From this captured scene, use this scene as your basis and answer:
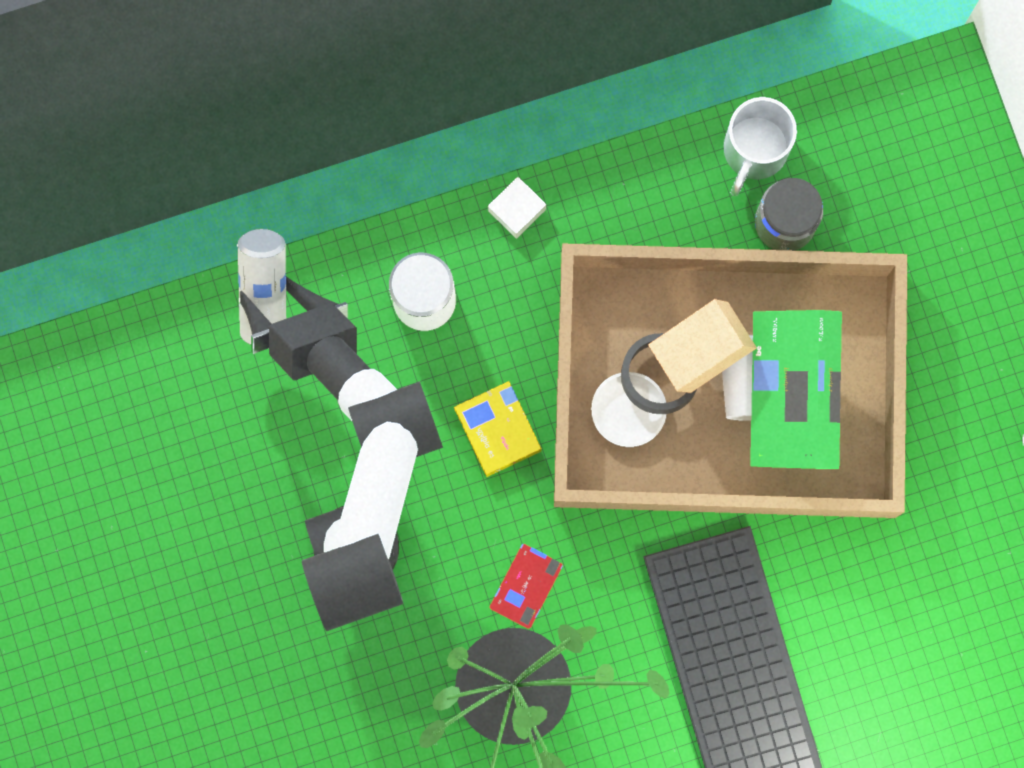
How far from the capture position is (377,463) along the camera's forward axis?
2631mm

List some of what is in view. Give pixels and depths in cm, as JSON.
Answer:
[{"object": "block", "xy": [517, 207], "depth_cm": 300.8}, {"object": "can", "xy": [422, 291], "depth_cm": 291.4}]

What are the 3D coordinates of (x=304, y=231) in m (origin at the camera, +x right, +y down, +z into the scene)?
(-0.313, -0.230, 3.846)

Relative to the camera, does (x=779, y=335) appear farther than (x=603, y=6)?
No

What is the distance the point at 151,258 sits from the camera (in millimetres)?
3842

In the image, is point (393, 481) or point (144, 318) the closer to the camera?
point (393, 481)

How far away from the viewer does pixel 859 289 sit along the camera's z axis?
9.909 feet

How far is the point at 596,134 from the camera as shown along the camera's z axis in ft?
12.681

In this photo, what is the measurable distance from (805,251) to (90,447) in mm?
869

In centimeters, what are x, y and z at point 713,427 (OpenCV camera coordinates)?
(23.7, 5.1, 299.8)

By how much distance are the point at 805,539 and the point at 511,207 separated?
1.710 ft

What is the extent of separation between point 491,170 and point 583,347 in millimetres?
899

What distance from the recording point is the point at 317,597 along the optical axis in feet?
8.224

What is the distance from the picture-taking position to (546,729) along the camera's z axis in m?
2.836

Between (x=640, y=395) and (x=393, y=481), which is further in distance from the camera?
(x=640, y=395)

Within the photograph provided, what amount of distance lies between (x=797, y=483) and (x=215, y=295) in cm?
72.3

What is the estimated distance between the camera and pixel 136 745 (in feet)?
9.684

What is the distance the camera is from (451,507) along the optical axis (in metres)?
2.989
